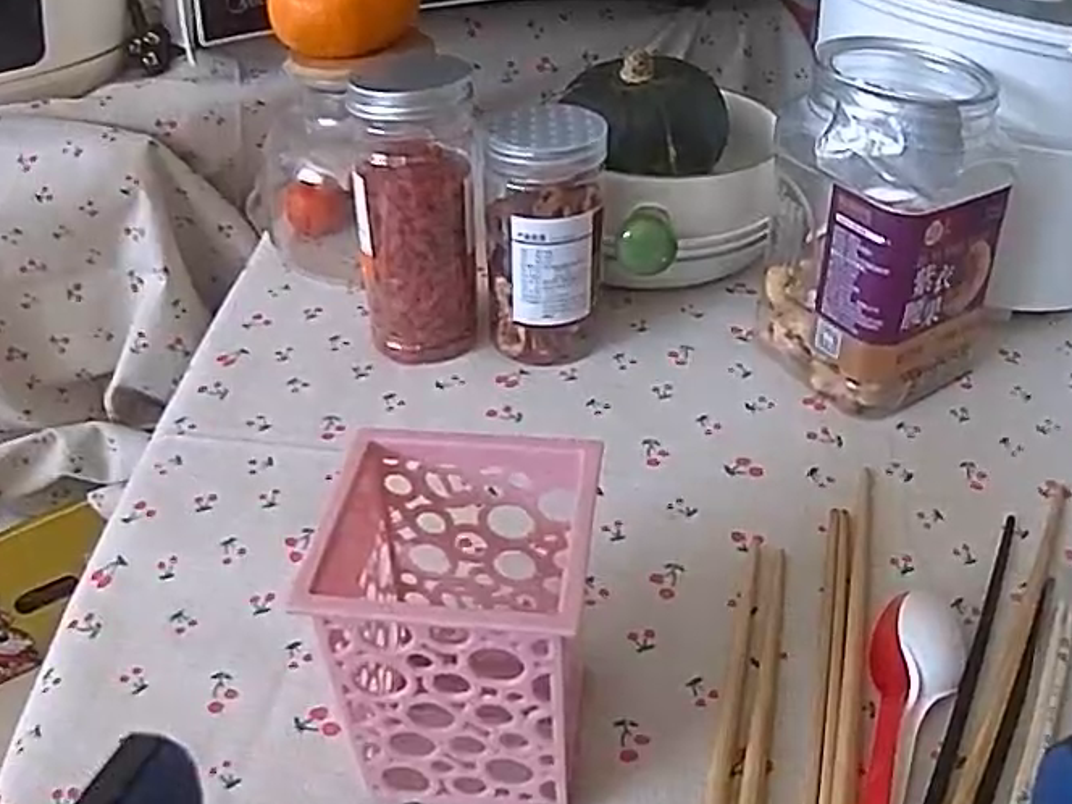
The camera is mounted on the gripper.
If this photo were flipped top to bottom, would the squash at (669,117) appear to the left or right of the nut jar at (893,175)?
left
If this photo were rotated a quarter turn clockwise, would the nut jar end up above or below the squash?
below
